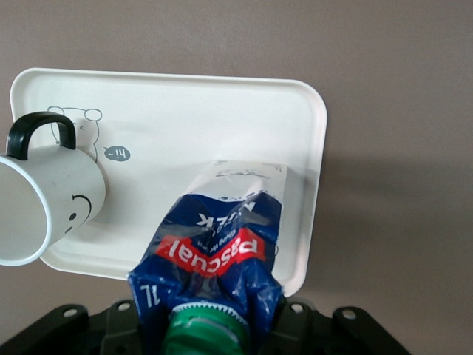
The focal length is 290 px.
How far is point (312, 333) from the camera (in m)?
0.099
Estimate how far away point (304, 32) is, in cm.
24.3
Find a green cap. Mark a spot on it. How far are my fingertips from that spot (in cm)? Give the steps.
Where the fingertips would meet: pixel (219, 282), depth ≈ 16.4 cm
Green cap: pixel (207, 332), depth ≈ 9.0 cm
Forward = object depth − fingertip depth = 9.0 − 16.4 = -7.4 cm
Right of the fingertips ≈ 0.1 cm
Down from the fingertips ≈ -1.1 cm
Straight-line distance = √(forward² + right² + down²) = √((-7.4)² + 0.1² + (-1.1)²) = 7.5 cm
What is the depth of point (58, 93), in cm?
28.2
